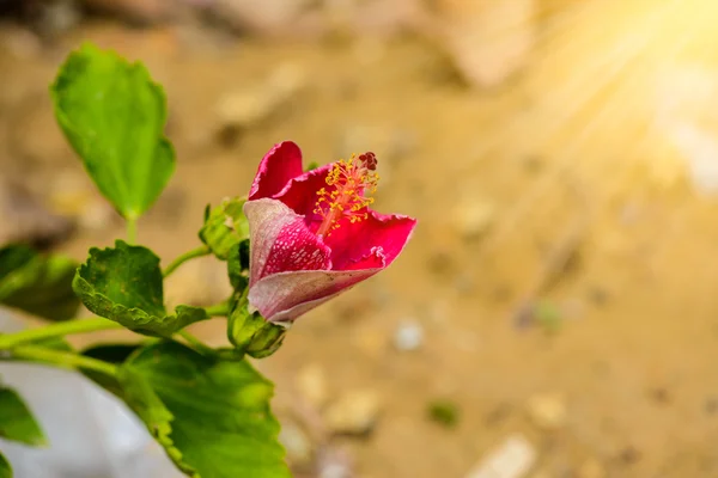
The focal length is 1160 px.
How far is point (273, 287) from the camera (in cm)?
34.4
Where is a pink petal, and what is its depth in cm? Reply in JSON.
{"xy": [300, 290], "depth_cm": 34.3}
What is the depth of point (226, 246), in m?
0.377
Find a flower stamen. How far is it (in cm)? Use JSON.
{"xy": [347, 191], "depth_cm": 35.1}
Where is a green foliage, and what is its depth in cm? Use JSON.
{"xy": [115, 127], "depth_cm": 44.0}
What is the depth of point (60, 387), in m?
0.609
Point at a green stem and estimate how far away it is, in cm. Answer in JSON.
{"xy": [62, 359], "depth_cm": 40.5}
